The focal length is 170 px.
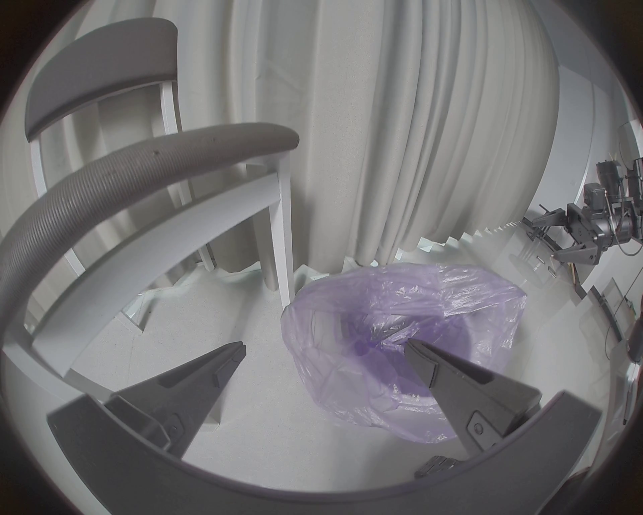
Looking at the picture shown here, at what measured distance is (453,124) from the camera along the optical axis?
0.386 meters

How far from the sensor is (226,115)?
281 mm

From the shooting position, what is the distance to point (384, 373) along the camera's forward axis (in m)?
0.174

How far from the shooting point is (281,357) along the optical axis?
0.389m

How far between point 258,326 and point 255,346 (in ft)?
0.191

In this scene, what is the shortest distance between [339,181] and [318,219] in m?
0.123

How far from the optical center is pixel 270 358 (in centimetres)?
38.3

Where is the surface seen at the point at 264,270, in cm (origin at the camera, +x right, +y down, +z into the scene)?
(-15.7, 3.6, 47.8)

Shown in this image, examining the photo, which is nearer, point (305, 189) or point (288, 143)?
point (288, 143)

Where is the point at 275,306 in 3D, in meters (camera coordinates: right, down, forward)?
(-0.133, 0.146, 0.502)

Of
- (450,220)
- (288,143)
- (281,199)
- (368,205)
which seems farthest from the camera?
(450,220)

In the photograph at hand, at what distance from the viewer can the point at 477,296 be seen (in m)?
0.215

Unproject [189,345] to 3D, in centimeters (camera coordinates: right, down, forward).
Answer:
(-35.4, 23.6, 37.1)

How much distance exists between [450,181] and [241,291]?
36.19 inches

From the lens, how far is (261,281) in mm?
572

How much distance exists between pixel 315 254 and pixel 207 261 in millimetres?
384

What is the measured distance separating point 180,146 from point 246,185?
0.293 feet

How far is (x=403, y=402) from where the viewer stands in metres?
0.150

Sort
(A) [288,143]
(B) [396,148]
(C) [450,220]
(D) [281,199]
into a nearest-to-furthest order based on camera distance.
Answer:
(A) [288,143], (D) [281,199], (B) [396,148], (C) [450,220]

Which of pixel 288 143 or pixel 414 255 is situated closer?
pixel 288 143

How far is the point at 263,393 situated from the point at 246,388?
42mm

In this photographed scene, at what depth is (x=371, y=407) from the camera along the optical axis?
0.150 m

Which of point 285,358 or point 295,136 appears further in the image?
point 285,358
